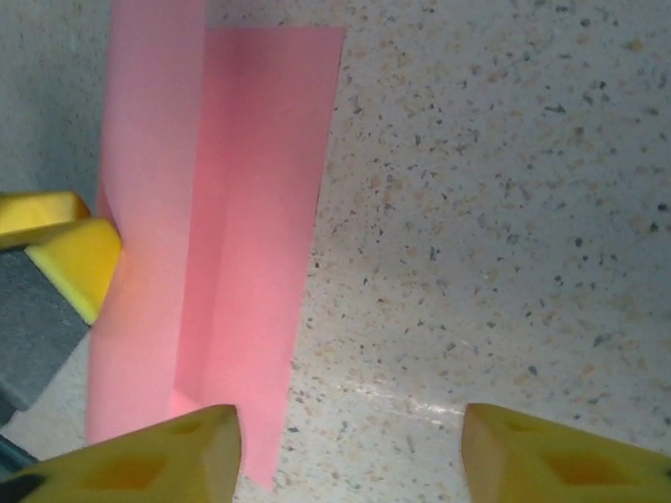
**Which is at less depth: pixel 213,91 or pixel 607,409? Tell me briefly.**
Closer: pixel 607,409

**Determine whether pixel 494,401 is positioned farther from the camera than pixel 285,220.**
no

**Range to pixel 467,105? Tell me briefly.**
Roughly 13.9 cm.

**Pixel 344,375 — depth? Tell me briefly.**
About 17.2 cm.

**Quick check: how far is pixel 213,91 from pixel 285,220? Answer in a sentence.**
I get 7.0 cm.

